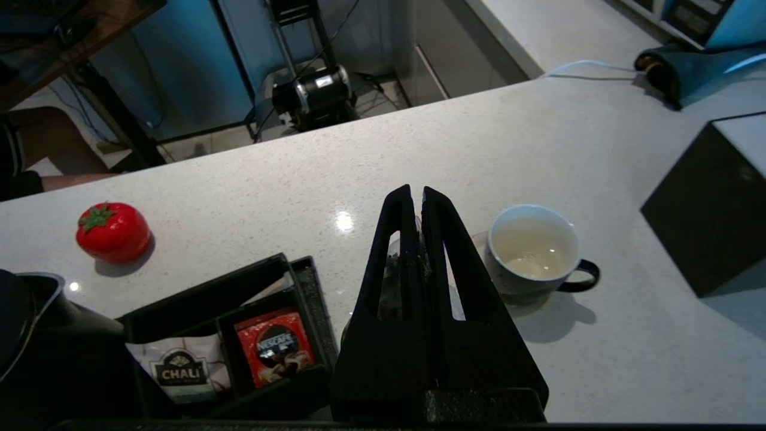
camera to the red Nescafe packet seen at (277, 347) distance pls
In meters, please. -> 0.40 m.
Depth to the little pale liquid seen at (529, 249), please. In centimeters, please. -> 41 cm.
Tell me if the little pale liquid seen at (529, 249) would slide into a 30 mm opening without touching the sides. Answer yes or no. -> No.
